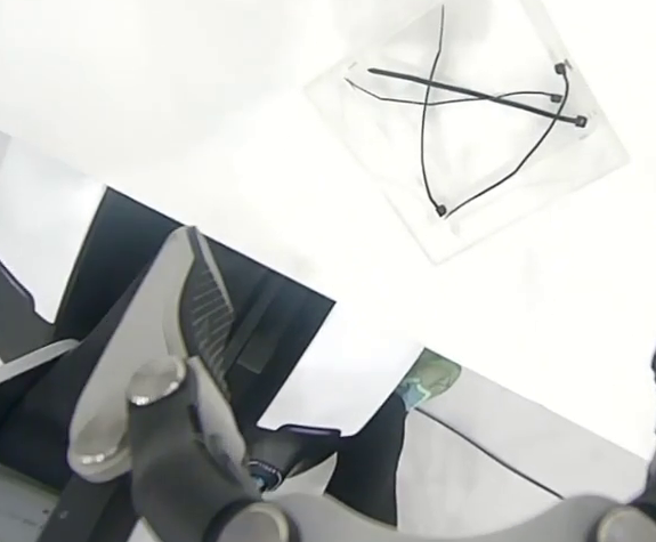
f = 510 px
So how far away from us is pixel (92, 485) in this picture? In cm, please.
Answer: 9 centimetres.
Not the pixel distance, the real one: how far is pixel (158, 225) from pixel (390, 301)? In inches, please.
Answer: 21 inches.
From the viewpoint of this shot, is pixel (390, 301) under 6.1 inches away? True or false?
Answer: False.
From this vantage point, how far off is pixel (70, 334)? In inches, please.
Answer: 32 inches.
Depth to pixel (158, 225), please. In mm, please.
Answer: 739 millimetres.
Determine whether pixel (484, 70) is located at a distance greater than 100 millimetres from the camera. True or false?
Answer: True.
